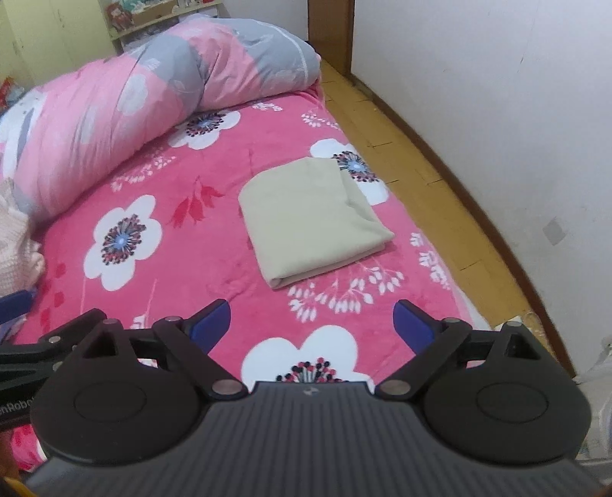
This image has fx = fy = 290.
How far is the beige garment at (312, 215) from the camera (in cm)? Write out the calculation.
Actual size ≈ 21.1 cm
Edge pixels: (249, 236), (365, 198)
Size in pixels = √((365 - 249)² + (236 - 198)²) = 122 px
Depth = focal length × actual size / size in pixels = 290 × 21.1 / 122 = 50.2 cm
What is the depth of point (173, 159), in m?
0.633
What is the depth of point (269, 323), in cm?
43.4
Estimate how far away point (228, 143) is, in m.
0.651
